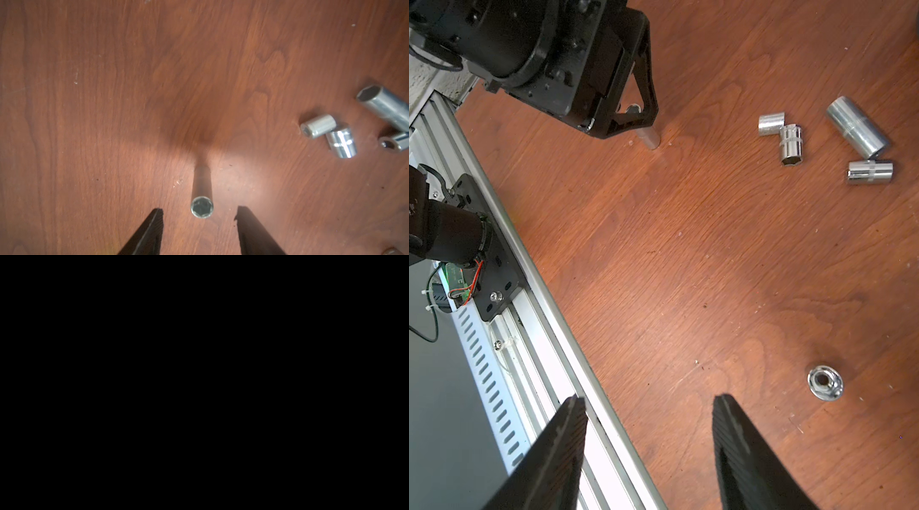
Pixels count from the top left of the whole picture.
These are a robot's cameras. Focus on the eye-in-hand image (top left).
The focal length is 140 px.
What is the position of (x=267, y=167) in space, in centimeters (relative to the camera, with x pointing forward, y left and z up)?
(14.7, -6.8, -3.7)

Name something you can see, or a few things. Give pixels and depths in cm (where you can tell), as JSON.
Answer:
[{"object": "tall chrome socket", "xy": [202, 183]}, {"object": "desktop", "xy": [111, 111], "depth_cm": 14.1}]

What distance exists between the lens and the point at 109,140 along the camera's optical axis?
0.484ft

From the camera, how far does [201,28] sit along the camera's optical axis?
12.2 cm

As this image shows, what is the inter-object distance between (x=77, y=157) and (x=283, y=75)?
222 millimetres

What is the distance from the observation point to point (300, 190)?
0.151 m

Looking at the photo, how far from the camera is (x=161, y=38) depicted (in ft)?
0.409

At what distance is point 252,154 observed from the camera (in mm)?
144

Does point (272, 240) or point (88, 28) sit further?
point (88, 28)

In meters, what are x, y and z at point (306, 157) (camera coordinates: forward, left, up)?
(0.143, -0.105, -0.026)

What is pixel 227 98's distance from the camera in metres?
0.133

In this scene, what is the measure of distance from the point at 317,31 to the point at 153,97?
15.2 cm

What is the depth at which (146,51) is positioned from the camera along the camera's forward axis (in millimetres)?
127

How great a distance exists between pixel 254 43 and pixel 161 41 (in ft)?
0.266

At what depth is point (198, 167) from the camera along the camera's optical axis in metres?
0.146

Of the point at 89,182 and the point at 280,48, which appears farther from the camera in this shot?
the point at 89,182

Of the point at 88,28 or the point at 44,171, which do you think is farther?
the point at 44,171
